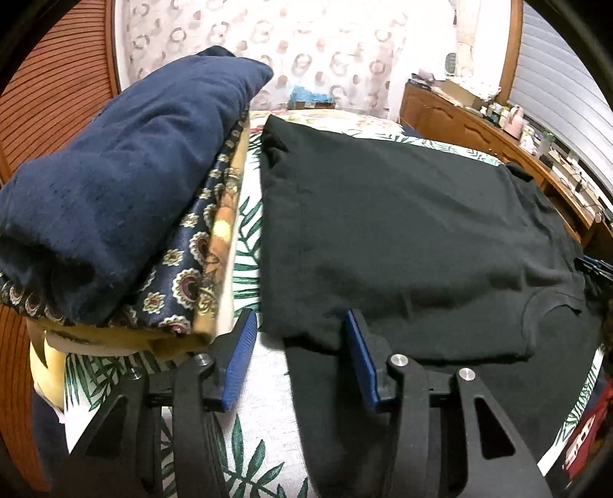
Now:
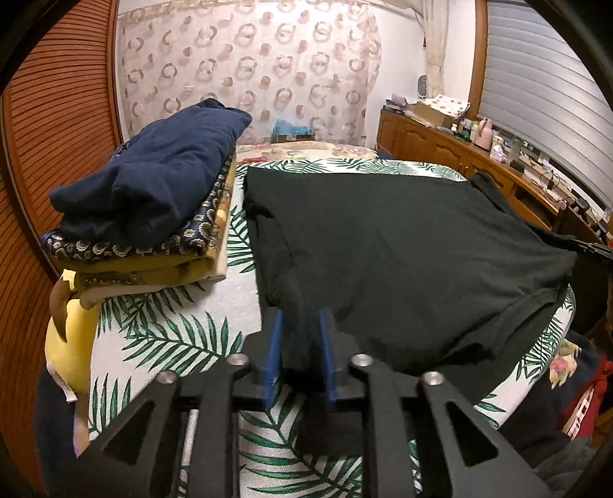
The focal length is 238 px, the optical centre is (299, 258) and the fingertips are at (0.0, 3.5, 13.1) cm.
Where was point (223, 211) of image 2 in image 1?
[225, 222]
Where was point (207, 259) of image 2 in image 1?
[196, 335]
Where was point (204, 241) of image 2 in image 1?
[184, 316]
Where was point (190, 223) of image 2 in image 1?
[156, 275]
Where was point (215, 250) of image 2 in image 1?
[210, 312]
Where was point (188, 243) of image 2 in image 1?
[155, 326]
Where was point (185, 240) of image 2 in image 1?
[147, 321]
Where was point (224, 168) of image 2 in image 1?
[230, 142]
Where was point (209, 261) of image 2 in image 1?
[201, 337]
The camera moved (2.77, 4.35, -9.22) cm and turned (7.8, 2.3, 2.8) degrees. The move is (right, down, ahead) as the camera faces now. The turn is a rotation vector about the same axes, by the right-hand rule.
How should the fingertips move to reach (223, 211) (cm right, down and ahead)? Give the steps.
In image 1: (225, 222)
Lens distortion: small
With the camera's turn undone = (225, 222) rotated by (-7.8, -2.3, -2.8) degrees = (214, 258)
Disparity in y = 258 - 211 = 47 px
Pixels from centre = 258 - 258 = 0 px
Depth = (focal length * move down - pixels from centre * move ahead) / disparity = (238 * 4.35 - 0 * (-9.22)) / 47 = (1035.3 - 0) / 47 = 1035.3 / 47 = 22.0 cm
Right of the camera ≈ -7.4 cm
Down from the camera ≈ -4.6 cm
Offset = (right, down, depth) - fingertips = (-7.4, -4.6, 22.0) - (0.0, 3.5, 13.1) = (-7.4, -8.1, 8.9) cm
Would the fingertips close on that exact spot? no
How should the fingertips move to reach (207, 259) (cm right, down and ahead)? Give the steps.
In image 1: (196, 335)
Lens distortion: significant, but it mostly cancels in the depth
With the camera's turn undone = (196, 335) rotated by (-7.8, -2.3, -2.8) degrees = (183, 380)
Disparity in y = 380 - 259 = 121 px
Pixels from centre = 380 - 258 = 122 px
Depth = (focal length * move down - pixels from centre * move ahead) / disparity = (238 * 4.35 - 122 * (-9.22)) / 121 = (1035.3 - (-1124.84)) / 121 = 2160.14 / 121 = 17.9 cm
Right of the camera ≈ -7.3 cm
Down from the camera ≈ 0.1 cm
Offset = (right, down, depth) - fingertips = (-7.3, 0.1, 17.9) - (0.0, 3.5, 13.1) = (-7.3, -3.4, 4.8) cm
Would the fingertips close on that exact spot? no
